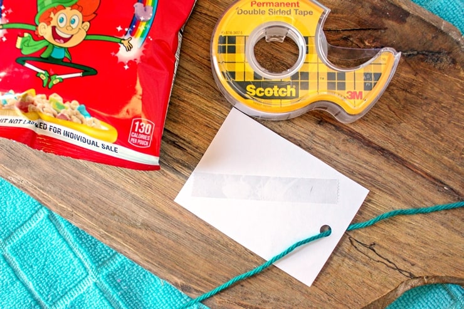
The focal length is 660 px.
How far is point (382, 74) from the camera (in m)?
0.330
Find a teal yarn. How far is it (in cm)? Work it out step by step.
Location: (404, 212)
Edge pixels: (347, 229), (463, 202)
Span in the image = sqrt((463 - 347)^2 + (229 - 202)^2) = 119 px
Physical span ≈ 6.2 cm
Depth = focal length * physical span / span in the image = 660 * 6.2 / 119 = 34.4 cm
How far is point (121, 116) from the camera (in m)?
0.320
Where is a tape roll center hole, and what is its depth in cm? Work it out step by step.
Location: (276, 50)
Edge pixels: (245, 49), (305, 51)
Span in the image = sqrt((305 - 245)^2 + (51 - 49)^2) = 60 px
Physical span ≈ 3.1 cm
Depth = focal length * physical span / span in the image = 660 * 3.1 / 60 = 34.1 cm
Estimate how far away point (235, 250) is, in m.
0.340
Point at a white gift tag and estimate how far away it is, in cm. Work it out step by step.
Location: (271, 195)
Edge pixels: (203, 155), (340, 236)
Span in the image = sqrt((340 - 203)^2 + (236 - 155)^2) = 159 px
Physical span ≈ 8.3 cm
Depth = focal length * physical span / span in the image = 660 * 8.3 / 159 = 34.5 cm
